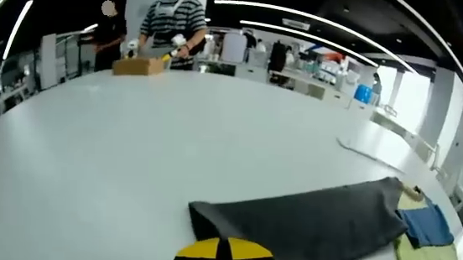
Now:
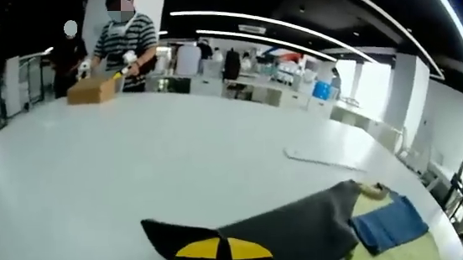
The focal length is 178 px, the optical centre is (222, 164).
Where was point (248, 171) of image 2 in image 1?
[307, 151]
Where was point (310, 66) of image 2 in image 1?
[353, 68]
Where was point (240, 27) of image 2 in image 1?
[284, 21]
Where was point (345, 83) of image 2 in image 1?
[385, 90]
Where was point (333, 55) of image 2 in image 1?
[375, 60]
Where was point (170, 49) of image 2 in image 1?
[213, 36]
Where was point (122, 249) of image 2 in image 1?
[181, 209]
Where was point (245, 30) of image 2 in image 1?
[289, 25]
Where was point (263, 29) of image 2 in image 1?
[307, 26]
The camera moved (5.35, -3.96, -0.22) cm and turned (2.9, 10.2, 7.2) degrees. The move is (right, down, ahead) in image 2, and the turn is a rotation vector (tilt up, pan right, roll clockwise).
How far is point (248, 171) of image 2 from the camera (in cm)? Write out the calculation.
Same point in image 1: (307, 151)
Lens distortion: too large to triangulate
Estimated depth ≈ 35.1 cm
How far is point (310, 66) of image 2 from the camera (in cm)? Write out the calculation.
Same point in image 1: (353, 68)
Lens distortion: too large to triangulate
Estimated depth ≈ 440.1 cm
